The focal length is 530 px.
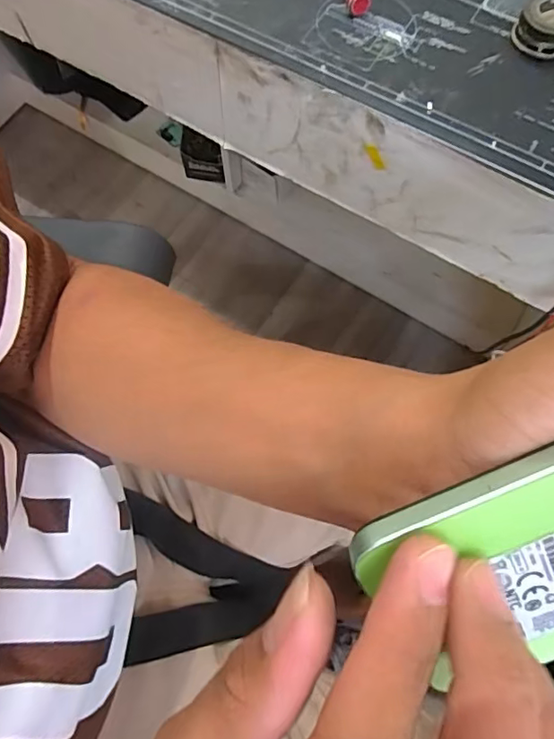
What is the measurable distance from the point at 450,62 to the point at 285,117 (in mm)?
125

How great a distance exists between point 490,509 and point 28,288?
21.6 centimetres

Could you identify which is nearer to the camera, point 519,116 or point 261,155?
point 519,116

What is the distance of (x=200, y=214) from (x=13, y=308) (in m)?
1.053

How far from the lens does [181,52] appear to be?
40.3cm

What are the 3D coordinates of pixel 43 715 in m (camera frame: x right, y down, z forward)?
(-0.122, 0.178, 0.287)

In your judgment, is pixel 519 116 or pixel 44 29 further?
pixel 44 29

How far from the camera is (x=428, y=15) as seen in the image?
1.237ft

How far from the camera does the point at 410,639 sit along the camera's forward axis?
0.397ft

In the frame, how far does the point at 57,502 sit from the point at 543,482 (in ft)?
0.897

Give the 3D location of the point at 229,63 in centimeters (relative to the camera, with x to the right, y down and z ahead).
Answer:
(-3.7, -23.5, 38.5)

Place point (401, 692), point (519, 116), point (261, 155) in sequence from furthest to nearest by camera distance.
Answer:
point (261, 155) > point (519, 116) > point (401, 692)

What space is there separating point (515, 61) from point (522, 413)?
13.59 inches

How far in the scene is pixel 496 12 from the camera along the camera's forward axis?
37.7cm

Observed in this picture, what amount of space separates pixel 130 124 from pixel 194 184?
7.94 inches

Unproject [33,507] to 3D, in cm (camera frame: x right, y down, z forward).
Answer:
(-14.3, 7.8, 31.2)

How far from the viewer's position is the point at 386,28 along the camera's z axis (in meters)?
0.371

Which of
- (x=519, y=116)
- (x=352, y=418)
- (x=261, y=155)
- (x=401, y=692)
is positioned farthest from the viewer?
(x=261, y=155)

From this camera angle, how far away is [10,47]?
1.123 meters

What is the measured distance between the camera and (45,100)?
3.971 ft

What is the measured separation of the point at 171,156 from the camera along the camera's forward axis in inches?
46.04

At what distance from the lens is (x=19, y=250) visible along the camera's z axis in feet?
0.793

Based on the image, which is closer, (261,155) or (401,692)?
(401,692)
